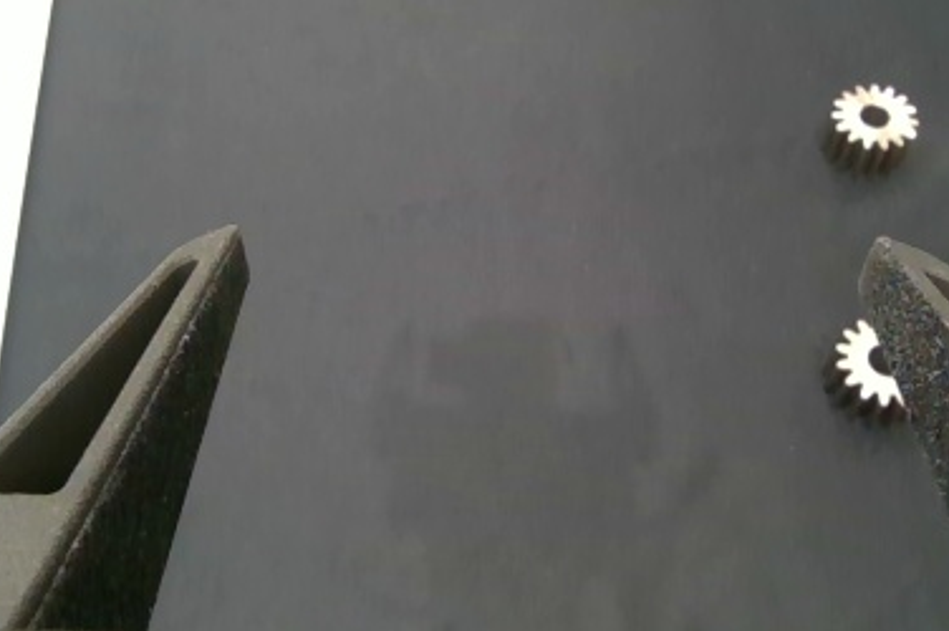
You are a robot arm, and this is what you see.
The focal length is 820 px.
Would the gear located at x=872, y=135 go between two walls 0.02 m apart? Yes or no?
No.
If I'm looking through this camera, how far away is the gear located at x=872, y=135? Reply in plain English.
The distance from the camera to the gear located at x=872, y=135 is 0.411 m.
